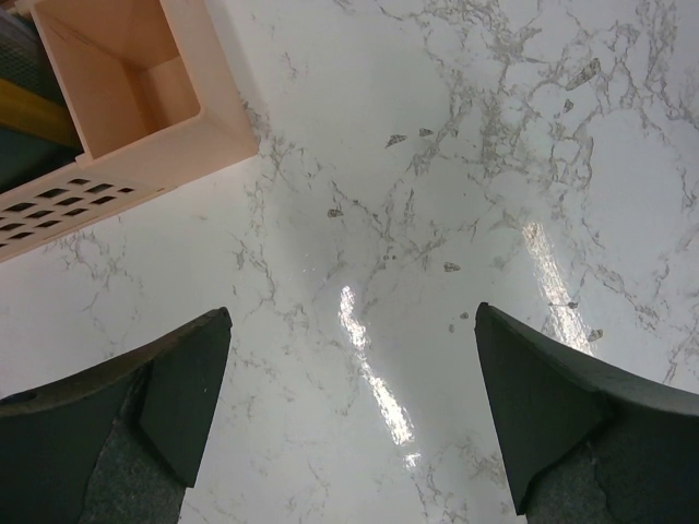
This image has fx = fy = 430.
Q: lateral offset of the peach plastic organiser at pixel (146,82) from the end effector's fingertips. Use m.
0.140 metres to the left
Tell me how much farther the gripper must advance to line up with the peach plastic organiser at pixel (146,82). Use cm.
~19.9 centimetres
